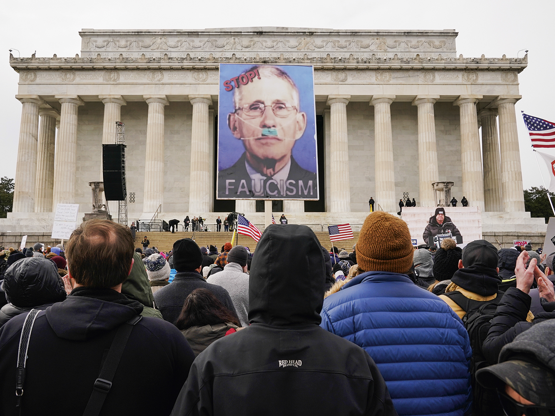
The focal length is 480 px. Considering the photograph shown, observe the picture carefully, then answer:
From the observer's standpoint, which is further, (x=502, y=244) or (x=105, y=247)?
(x=502, y=244)

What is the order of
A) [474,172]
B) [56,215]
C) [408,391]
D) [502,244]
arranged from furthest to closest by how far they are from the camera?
1. [474,172]
2. [502,244]
3. [56,215]
4. [408,391]

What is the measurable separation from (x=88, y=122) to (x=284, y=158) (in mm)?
37440

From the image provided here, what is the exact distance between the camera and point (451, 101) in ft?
157

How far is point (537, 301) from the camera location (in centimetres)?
447

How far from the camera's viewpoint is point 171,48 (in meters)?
48.9

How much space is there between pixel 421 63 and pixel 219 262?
39.9 metres

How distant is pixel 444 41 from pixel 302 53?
1482 centimetres

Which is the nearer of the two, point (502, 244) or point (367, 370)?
point (367, 370)

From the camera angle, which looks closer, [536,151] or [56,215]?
[536,151]

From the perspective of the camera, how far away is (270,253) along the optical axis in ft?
8.21

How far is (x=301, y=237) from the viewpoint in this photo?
8.27 feet

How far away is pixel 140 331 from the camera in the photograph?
2700 millimetres

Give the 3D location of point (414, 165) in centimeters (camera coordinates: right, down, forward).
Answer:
(1394, -430, 4846)

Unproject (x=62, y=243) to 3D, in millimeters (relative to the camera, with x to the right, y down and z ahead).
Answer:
(-11341, 1880, 25146)

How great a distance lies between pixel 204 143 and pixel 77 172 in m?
13.7

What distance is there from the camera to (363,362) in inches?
98.0

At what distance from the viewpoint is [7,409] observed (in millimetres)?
2610

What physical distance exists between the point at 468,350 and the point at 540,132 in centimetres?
1634

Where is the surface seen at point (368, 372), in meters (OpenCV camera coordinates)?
(0.47, 0.85, 2.46)

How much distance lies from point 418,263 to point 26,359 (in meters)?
6.18

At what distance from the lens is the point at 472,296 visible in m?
4.69

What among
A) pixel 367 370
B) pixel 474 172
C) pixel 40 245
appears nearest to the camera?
pixel 367 370
